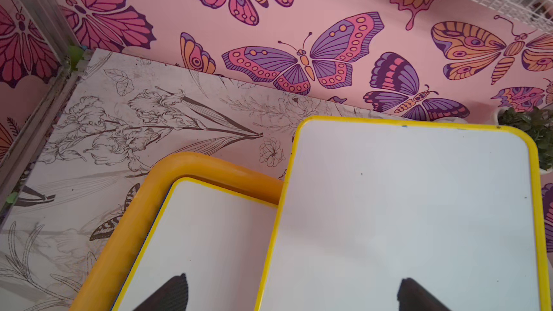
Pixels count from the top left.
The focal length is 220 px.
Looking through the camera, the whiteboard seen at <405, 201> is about 186mm away.
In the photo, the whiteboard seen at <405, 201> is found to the right of the gripper.
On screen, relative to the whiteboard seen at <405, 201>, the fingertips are lower.
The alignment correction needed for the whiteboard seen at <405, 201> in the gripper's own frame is 96mm right and 20mm down.
